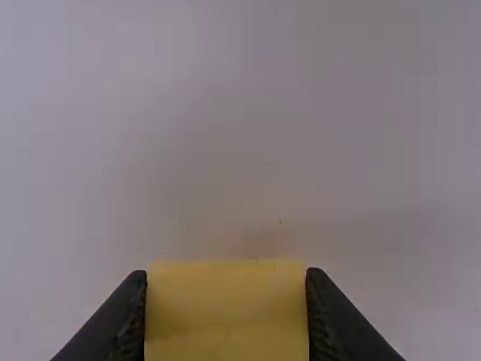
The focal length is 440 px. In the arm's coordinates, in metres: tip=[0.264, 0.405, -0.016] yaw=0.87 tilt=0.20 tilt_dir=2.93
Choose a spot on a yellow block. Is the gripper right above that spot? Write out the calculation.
Yellow block: at (225, 331)
Going straight down, the gripper lands at: (229, 294)
Error right in the picture ≈ 0.001 m
Error up in the picture ≈ 0.001 m
Picture right, in the arm's axes = (cos(yaw), sin(yaw)) = (cos(0.87), sin(0.87)) = (0.645, 0.764)
Picture up, in the arm's axes = (-sin(yaw), cos(yaw)) = (-0.764, 0.645)
Move = error right × picture right + error up × picture up = 0.001 × (0.645, 0.764) + 0.001 × (-0.764, 0.645) = (0.000, 0.001) m
Target = tip + move = (0.264, 0.405) + (0.000, 0.001) = (0.264, 0.406) m
Distance to move = √(0.000² + 0.001²) = 0.001 m
Lined up (within 0.02 m)? 0.001 < 0.02, so yes
